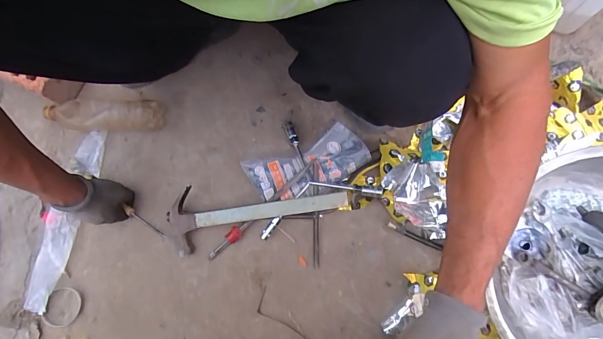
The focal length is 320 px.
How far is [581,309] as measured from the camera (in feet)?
1.809

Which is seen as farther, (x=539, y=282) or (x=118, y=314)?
(x=118, y=314)

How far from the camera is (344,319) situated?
595 millimetres

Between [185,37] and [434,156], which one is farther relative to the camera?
[185,37]

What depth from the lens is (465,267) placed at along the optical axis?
0.320 meters

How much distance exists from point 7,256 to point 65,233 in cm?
10.7

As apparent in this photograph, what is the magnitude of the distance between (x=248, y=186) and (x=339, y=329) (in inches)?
12.54

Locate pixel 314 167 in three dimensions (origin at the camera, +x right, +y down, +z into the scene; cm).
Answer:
(2.4, -0.4, 62.6)

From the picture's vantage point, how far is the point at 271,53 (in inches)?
27.62

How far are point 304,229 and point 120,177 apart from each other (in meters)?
0.388

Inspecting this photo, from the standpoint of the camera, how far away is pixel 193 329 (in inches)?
23.54

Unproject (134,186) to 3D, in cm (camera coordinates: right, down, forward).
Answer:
(-33.9, 3.5, 65.8)

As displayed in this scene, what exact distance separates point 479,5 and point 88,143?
0.715 m

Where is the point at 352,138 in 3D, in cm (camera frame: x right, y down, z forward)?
(10.0, -6.1, 63.8)

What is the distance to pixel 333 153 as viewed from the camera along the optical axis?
63.8 centimetres

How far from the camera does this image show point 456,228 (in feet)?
1.129

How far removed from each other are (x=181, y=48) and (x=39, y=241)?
0.466m

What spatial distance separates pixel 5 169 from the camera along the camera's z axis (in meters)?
0.404

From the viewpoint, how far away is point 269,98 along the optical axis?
693 millimetres

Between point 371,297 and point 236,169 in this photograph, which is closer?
point 371,297

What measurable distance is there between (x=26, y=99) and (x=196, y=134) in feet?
1.245
